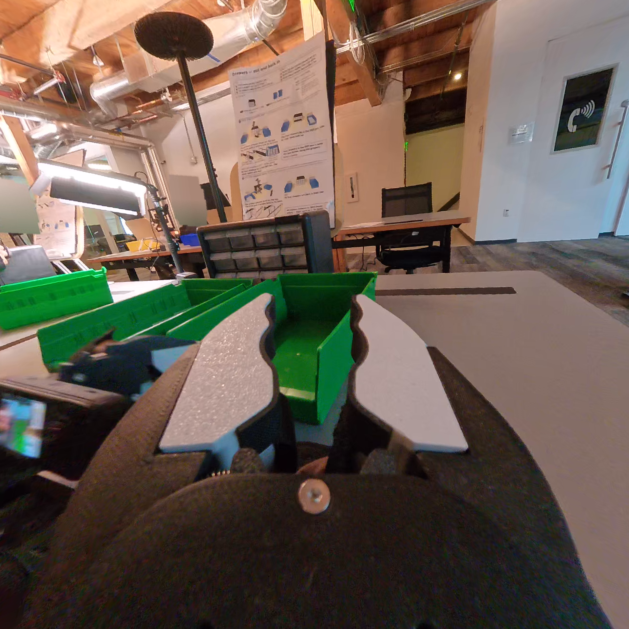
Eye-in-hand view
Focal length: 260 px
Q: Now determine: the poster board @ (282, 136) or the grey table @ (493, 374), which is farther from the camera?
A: The poster board.
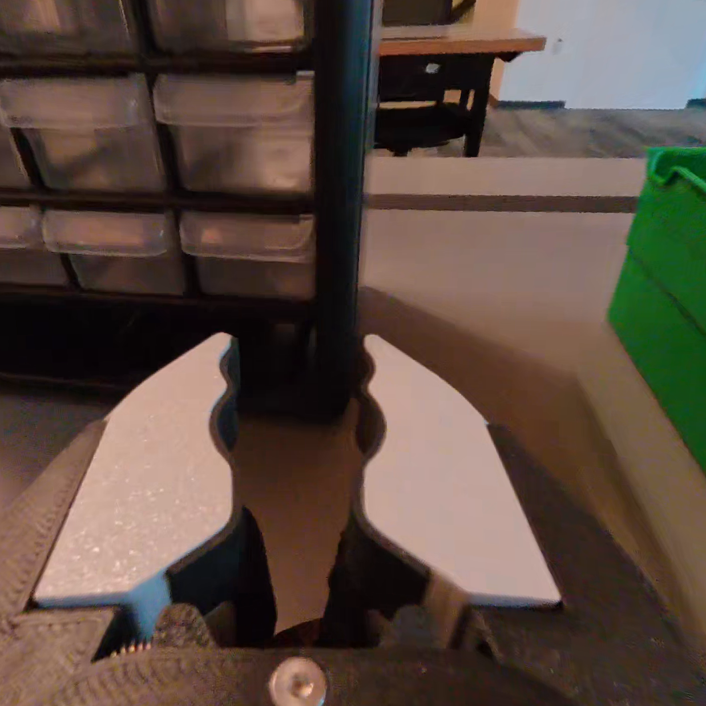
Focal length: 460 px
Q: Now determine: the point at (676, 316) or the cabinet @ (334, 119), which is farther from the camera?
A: The point at (676, 316).
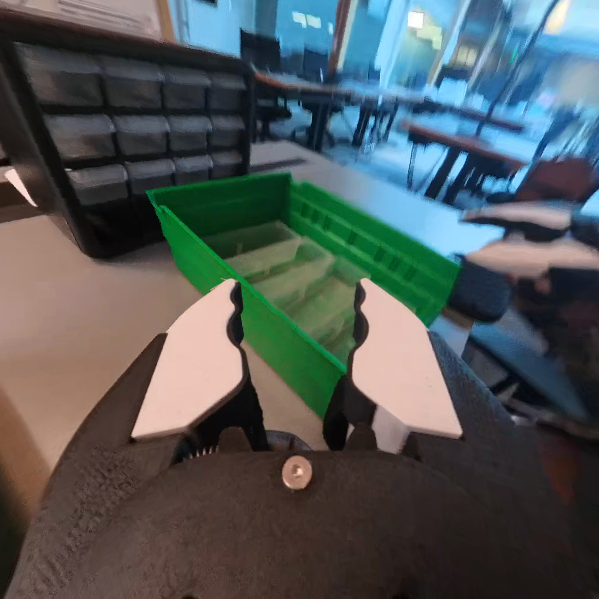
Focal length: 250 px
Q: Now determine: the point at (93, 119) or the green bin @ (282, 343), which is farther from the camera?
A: The point at (93, 119).
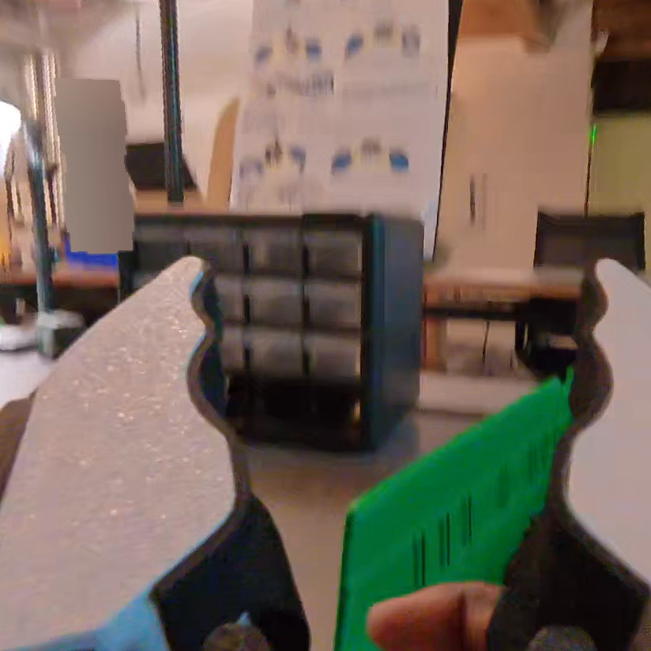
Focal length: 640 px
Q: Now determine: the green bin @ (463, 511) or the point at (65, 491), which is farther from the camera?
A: The green bin @ (463, 511).
